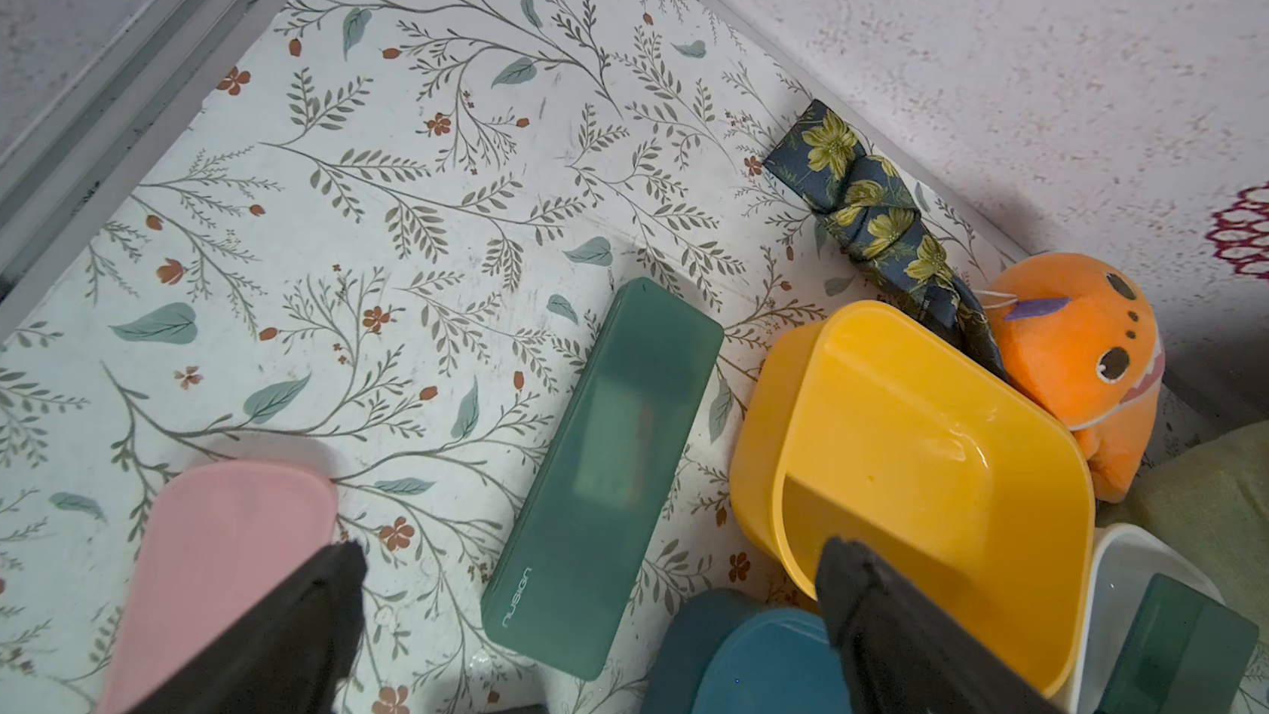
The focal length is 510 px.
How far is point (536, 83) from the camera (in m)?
0.324
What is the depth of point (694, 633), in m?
0.268
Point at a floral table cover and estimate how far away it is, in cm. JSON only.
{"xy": [493, 127], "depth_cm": 31.1}
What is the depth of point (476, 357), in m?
0.288
